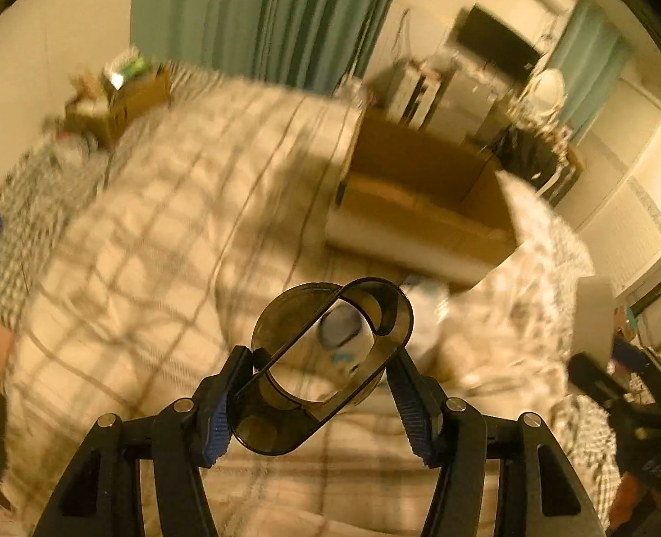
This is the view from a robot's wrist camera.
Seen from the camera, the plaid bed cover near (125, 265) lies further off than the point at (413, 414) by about 0.12 m.
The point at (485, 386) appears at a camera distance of 0.24 m.
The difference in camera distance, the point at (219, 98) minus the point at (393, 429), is 0.19 m.
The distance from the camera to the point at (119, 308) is 0.19 m.
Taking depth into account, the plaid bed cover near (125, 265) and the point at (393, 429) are 0.27 m apart.
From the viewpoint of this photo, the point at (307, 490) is 0.15 m away.
